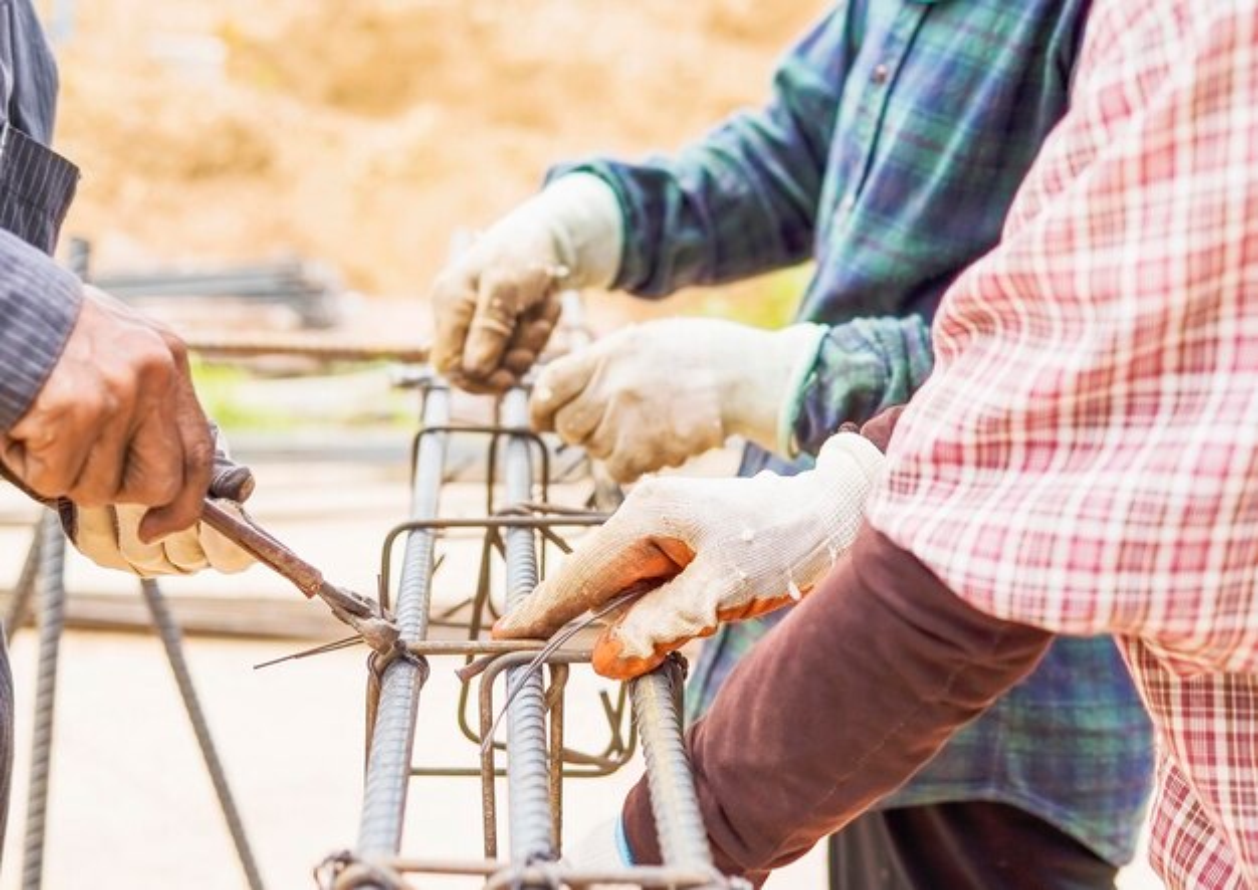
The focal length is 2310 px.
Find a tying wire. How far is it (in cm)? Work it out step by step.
Pixel: (553, 649)
Endpoints: (481, 740), (650, 587)
Span in pixels = sqrt((650 - 481)^2 + (740 - 587)^2) = 228 px
Real span ≈ 10.8 cm
Distance from the camera = focal length * real span / span in pixels = 2310 * 10.8 / 228 = 109.4 cm
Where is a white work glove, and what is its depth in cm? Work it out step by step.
Pixel: (704, 557)
Endpoints: (495, 633), (877, 473)
Span in pixels = sqrt((877 - 495)^2 + (633 - 473)^2) = 414 px
Real span ≈ 20.1 cm
Distance from the camera = focal length * real span / span in pixels = 2310 * 20.1 / 414 = 112.2 cm
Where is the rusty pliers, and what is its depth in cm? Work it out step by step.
Pixel: (288, 559)
Endpoints: (210, 485), (394, 649)
Span in pixels = sqrt((394 - 210)^2 + (649 - 485)^2) = 246 px
Real span ≈ 11.8 cm
Distance from the camera = focal length * real span / span in pixels = 2310 * 11.8 / 246 = 110.8 cm
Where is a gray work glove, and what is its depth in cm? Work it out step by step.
Pixel: (674, 390)
Endpoints: (533, 414), (810, 366)
Span in pixels = sqrt((810 - 533)^2 + (414 - 366)^2) = 281 px
Real span ≈ 18.0 cm
Distance from the camera = focal length * real span / span in pixels = 2310 * 18.0 / 281 = 148.0 cm
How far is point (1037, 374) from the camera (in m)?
0.935
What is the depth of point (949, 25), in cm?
146.8
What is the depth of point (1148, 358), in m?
0.914
